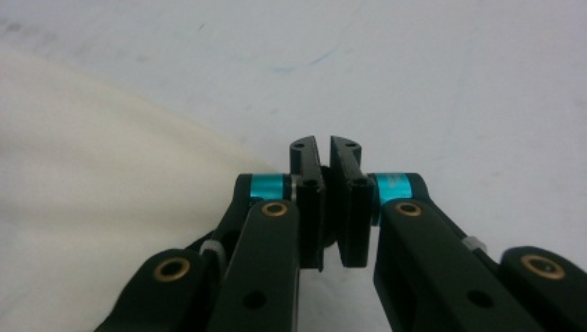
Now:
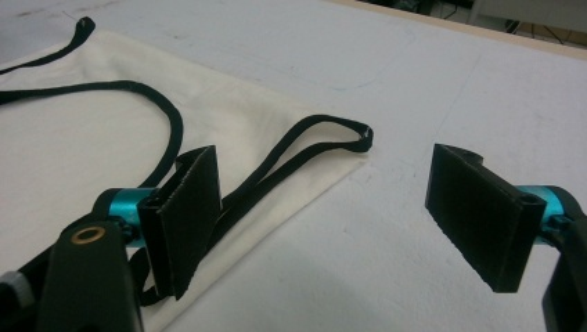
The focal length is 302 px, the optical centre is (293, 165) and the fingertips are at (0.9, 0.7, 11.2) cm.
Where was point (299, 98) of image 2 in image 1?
[214, 98]
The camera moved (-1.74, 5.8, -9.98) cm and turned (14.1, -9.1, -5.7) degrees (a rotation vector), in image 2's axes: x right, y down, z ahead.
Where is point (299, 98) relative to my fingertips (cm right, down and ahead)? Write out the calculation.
In image 1: (214, 98)
Lens distortion: small
With the camera's turn undone = (214, 98) rotated by (-14.1, 9.1, 5.7) degrees = (268, 169)
Disparity in y = 169 − 98 = 71 px
Pixels from centre = 169 − 165 = 4 px
Depth = (focal length × move down − pixels from centre × move ahead) ÷ disparity = (302 × 5.8 − 4 × (-9.98)) ÷ 71 = (1751.6 − (-39.92)) ÷ 71 = 1791.52 ÷ 71 = 25.2 cm
Right of the camera = (x − centre x) × depth ÷ focal length = (299 − 293) × 25.2 ÷ 302 = 0.5 cm
Down from the camera = (y − centre y) × depth ÷ focal length = (98 − 165) × 25.2 ÷ 302 = -5.6 cm
Offset = (right, down, depth) − fingertips = (0.5, -5.6, 25.2) − (0.9, 0.7, 11.2) = (-0.4, -6.3, 14.0) cm
Is that point where the fingertips would close? no
